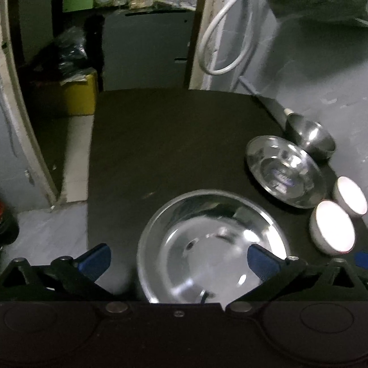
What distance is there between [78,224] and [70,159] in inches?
19.34

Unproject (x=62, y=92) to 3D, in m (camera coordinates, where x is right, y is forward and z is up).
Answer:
(-0.904, 1.285, 0.700)

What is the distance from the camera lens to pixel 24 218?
93.2cm

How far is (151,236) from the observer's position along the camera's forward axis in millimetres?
206

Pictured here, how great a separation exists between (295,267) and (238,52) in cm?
76.3

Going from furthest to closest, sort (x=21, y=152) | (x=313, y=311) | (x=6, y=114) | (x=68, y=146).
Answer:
(x=68, y=146)
(x=21, y=152)
(x=6, y=114)
(x=313, y=311)

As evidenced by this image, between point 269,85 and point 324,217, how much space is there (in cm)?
46.1

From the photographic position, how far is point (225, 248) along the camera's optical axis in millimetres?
231

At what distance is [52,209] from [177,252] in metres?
1.074

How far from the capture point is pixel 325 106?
0.384m

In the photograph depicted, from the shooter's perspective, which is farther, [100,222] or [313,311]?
[100,222]

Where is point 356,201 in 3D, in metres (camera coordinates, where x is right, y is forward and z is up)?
(0.336, 0.309, -0.030)

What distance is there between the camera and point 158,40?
87.3 centimetres

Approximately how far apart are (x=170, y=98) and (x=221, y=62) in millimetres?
384

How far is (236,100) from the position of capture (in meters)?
0.493

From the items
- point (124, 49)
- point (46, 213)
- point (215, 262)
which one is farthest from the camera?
point (46, 213)

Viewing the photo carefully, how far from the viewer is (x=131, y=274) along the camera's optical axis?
203 mm

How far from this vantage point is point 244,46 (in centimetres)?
59.7

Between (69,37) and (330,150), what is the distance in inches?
67.93

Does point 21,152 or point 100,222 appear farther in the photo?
point 21,152

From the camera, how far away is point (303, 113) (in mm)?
456

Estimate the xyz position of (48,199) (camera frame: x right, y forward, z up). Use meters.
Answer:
(-0.733, 0.972, -0.077)

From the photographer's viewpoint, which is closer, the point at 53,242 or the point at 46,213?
the point at 53,242
